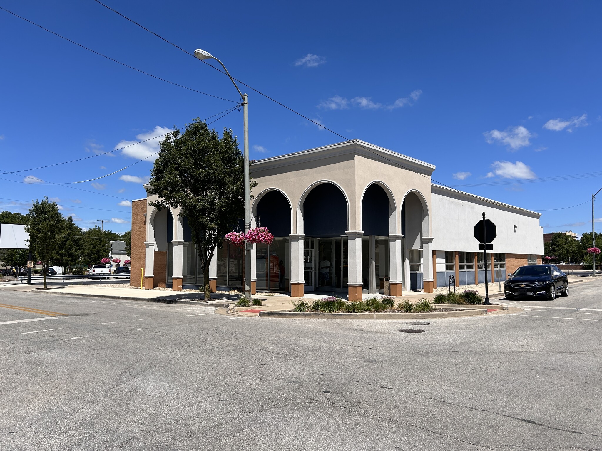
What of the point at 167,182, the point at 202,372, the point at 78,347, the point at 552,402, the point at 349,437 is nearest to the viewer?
the point at 349,437

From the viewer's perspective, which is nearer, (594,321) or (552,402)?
(552,402)

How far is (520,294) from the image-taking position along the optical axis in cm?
1914

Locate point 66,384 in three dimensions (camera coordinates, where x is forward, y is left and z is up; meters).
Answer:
(6.12, 3.25, -2.21)

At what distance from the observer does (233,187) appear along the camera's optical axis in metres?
18.9

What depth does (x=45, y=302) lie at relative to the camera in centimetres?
1988

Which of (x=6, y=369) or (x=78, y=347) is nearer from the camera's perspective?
(x=6, y=369)

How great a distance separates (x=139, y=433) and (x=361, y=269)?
16.7m

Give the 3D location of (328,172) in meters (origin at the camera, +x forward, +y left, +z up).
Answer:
(19.78, -1.23, 2.40)

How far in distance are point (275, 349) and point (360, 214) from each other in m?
11.4

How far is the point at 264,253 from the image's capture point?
79.2 feet

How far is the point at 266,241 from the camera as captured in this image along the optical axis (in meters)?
18.6

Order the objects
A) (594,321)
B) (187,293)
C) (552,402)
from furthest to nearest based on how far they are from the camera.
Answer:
(187,293) → (594,321) → (552,402)

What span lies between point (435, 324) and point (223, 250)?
16.0 m

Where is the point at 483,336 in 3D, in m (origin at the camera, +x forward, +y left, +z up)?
(9.89, -4.11, -2.49)

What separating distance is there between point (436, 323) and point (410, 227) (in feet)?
40.0

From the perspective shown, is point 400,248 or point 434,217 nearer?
point 400,248

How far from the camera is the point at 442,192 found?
86.6 feet

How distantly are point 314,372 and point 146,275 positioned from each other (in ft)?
80.3

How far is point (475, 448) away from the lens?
3.91 m

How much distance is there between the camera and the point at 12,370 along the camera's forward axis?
7008 mm

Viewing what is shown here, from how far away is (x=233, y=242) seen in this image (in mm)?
18266

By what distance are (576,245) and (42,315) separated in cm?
6676
